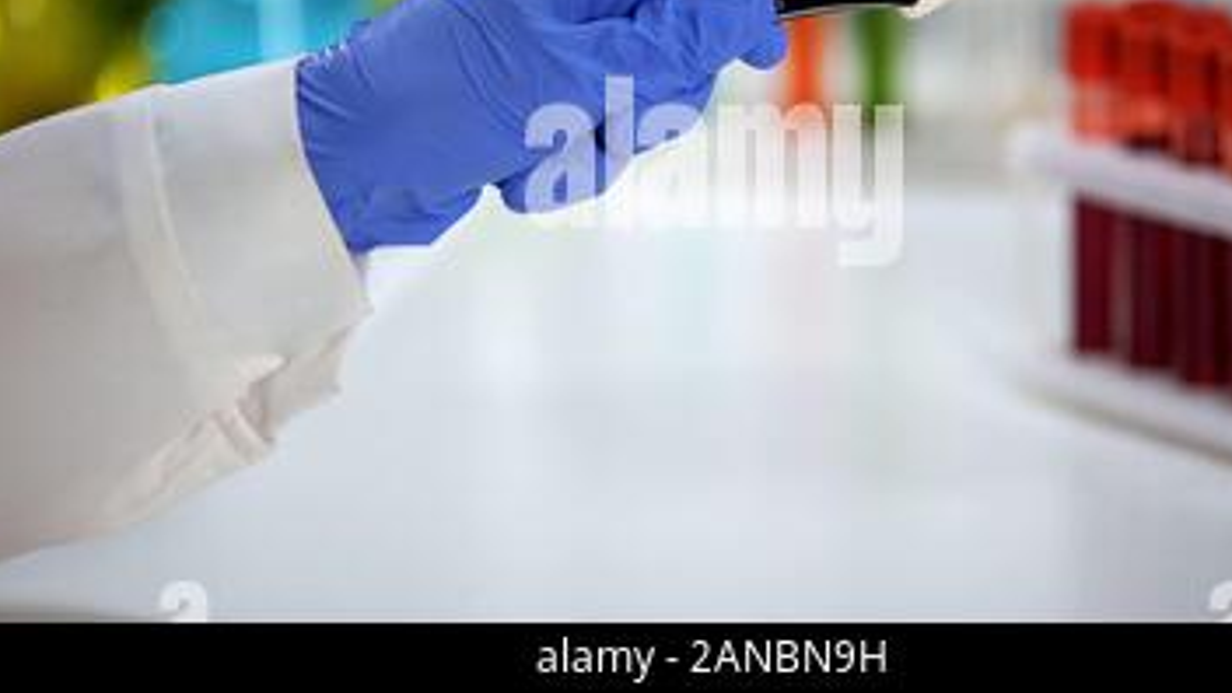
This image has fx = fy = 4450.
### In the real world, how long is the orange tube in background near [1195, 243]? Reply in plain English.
Roughly 114 millimeters at its longest.

